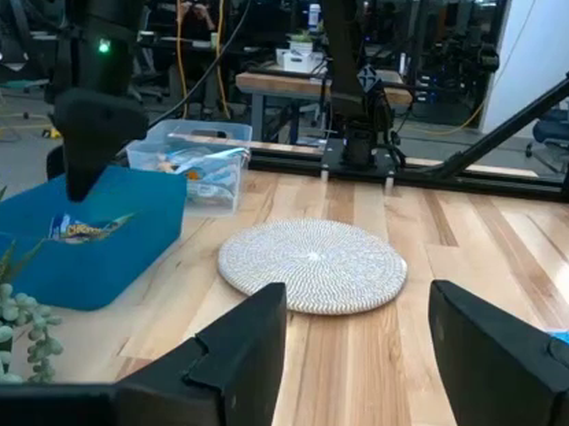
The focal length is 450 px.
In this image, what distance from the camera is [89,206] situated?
1.716 ft

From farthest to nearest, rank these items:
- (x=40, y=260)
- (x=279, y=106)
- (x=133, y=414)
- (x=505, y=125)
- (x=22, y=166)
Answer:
(x=22, y=166) > (x=279, y=106) > (x=505, y=125) > (x=40, y=260) > (x=133, y=414)

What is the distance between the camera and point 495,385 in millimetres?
71

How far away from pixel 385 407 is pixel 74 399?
0.992 feet

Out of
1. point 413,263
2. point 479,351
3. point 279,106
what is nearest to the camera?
point 479,351

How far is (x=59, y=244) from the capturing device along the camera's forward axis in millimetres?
355

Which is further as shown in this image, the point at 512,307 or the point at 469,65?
the point at 469,65

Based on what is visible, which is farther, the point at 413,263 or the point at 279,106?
the point at 279,106

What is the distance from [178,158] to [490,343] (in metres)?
0.650

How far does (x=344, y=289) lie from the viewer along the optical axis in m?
0.420

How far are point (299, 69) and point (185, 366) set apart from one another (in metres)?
2.445

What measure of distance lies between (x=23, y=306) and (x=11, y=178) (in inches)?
112.62

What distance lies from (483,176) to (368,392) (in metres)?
0.559

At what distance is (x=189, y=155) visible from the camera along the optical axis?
27.07 inches

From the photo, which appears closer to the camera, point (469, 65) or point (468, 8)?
point (469, 65)

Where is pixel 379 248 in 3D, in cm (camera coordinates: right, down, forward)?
(10.9, 4.1, 50.3)

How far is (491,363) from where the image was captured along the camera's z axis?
71 millimetres

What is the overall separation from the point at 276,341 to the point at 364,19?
0.629 m

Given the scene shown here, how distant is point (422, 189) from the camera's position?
726mm

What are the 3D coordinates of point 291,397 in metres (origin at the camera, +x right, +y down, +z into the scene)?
(0.005, 0.129, 0.305)

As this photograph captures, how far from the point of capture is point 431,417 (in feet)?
0.955

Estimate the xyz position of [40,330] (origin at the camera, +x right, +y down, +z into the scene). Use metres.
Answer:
(-0.154, 0.075, 0.292)

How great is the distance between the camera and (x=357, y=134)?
72.5cm
